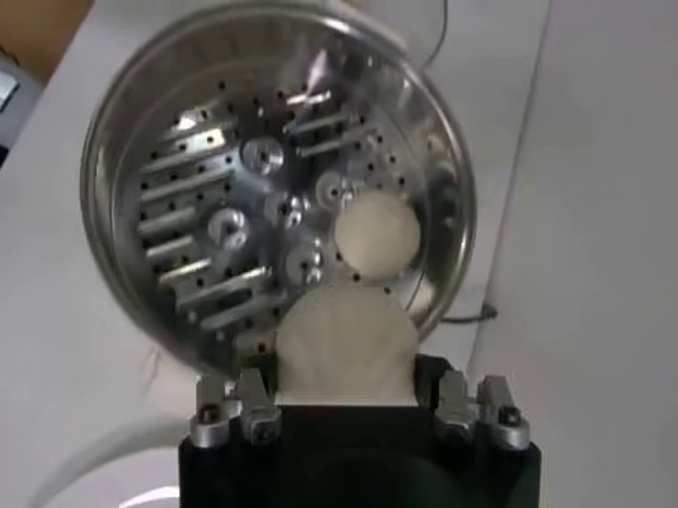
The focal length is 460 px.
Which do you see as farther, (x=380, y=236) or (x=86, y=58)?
(x=86, y=58)

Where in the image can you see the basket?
(276,180)

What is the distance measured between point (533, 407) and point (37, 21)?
149.1cm

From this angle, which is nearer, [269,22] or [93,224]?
[93,224]

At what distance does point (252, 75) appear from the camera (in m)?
0.410

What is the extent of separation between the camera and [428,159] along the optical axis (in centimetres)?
41.4

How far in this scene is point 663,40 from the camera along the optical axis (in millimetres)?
793

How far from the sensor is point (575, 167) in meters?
0.685

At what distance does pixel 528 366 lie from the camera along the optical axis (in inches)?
23.54

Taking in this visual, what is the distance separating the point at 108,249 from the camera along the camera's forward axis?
0.301 metres

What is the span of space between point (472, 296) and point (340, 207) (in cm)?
26.8

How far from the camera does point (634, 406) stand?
2.054 ft

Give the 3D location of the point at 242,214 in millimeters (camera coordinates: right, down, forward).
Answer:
(-83, -34, 390)

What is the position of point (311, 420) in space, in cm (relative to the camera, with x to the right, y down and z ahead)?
(-1.0, 5.8, 16.0)

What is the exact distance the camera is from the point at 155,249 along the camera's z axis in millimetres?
364

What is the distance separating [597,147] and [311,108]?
0.503 metres

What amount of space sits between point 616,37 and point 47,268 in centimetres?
89.8

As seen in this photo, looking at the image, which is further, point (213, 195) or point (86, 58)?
point (86, 58)
